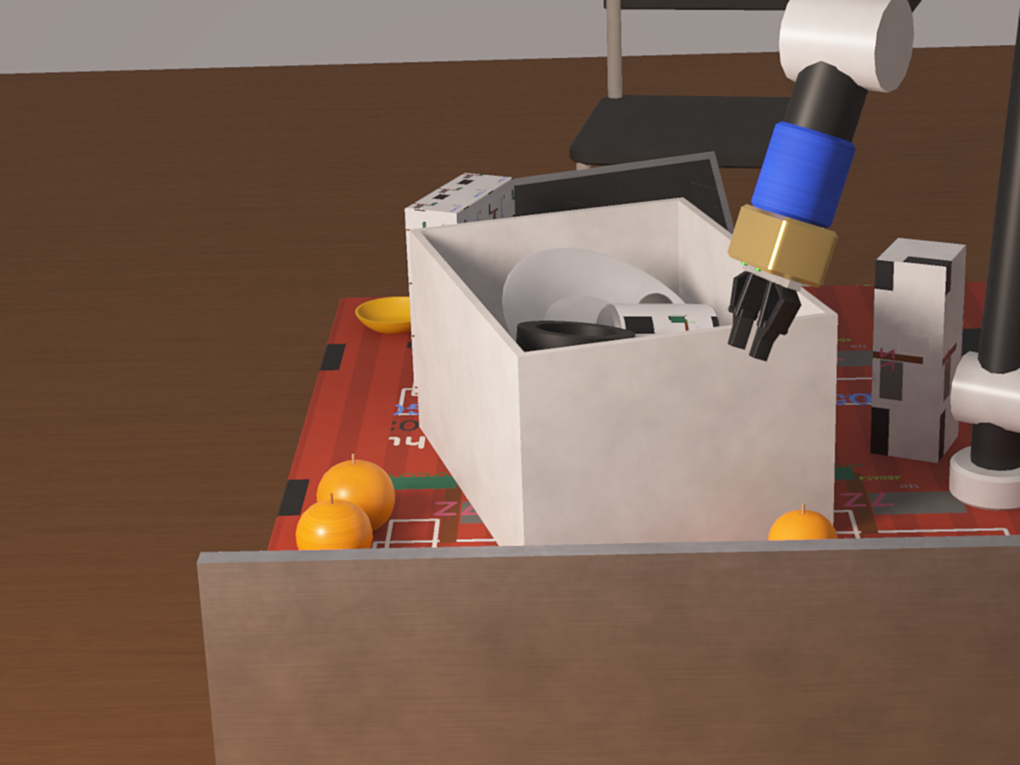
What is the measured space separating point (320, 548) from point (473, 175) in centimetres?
63.0

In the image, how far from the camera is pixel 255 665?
1.774 meters

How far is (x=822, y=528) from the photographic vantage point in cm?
194.1

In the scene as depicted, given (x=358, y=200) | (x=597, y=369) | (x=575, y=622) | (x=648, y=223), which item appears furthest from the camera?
(x=358, y=200)

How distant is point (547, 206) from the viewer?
260.2 cm

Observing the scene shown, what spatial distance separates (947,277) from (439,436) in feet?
1.757

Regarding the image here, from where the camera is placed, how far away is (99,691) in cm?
307.1

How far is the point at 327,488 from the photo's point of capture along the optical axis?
2052 millimetres

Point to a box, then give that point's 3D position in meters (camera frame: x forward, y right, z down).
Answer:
(916, 348), at (2.156, 0.402, -0.034)

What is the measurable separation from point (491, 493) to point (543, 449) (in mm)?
138

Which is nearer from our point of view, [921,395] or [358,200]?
[921,395]

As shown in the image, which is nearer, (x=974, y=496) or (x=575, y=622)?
(x=575, y=622)

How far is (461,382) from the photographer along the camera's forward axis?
2106mm

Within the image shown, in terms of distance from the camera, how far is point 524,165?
218.88 inches

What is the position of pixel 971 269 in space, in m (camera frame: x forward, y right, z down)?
(4.670, 0.987, -0.243)

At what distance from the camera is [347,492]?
6.698ft

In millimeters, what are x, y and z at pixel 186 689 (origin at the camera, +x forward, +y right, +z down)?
(3067, -455, 432)

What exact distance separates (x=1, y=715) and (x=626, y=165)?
1.174 meters
